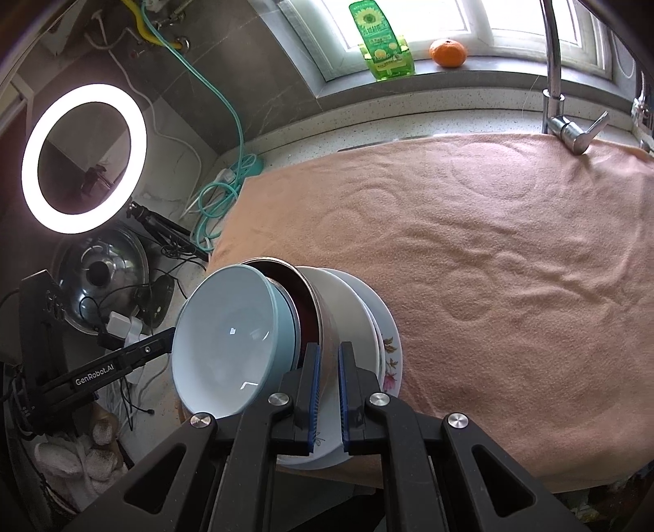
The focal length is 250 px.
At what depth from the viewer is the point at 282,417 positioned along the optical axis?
0.071 metres

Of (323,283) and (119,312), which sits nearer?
(323,283)

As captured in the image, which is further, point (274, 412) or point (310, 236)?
point (310, 236)

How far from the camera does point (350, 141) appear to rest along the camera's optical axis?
47.0 centimetres

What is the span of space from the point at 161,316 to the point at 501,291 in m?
0.606

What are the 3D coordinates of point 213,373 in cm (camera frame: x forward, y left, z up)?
(15.6, 8.1, -7.5)

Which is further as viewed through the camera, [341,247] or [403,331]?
[341,247]

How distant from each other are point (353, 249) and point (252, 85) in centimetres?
46.6

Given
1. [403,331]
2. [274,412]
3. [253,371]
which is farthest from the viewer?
[403,331]

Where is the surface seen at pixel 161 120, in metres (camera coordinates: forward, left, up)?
(0.475, 0.427, 0.389)

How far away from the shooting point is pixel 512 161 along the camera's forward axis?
0.246 m

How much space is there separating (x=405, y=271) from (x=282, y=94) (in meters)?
0.480

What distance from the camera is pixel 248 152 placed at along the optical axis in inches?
24.65

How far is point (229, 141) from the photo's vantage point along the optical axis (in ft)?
2.009

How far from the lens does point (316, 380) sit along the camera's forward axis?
0.300 feet

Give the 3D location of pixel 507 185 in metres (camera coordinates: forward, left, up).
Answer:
(0.235, -0.213, 0.100)

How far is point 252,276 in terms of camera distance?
0.526 feet

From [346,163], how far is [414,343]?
0.955 ft

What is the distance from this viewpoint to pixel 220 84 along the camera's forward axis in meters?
0.443

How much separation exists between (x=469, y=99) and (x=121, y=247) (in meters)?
0.902

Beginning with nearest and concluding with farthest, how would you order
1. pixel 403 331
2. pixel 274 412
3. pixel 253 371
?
pixel 274 412 → pixel 253 371 → pixel 403 331

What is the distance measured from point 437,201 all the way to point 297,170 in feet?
0.856

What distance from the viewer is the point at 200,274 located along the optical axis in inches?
18.69
